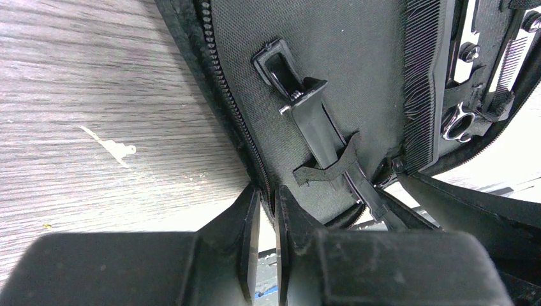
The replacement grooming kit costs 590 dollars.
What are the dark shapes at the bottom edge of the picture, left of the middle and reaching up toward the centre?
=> They are the black fingers of your own gripper.
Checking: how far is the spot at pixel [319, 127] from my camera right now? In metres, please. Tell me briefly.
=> That's 0.126 m.
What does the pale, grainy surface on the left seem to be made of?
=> Wood, or a wood-look material.
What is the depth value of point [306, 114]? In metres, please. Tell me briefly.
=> The depth is 0.117 m.
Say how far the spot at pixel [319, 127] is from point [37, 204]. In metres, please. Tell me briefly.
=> About 0.114 m, straight-line.
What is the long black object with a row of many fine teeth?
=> A comb.
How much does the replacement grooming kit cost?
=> 590 dollars.
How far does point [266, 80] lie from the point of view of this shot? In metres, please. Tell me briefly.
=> Maybe 0.106 m.
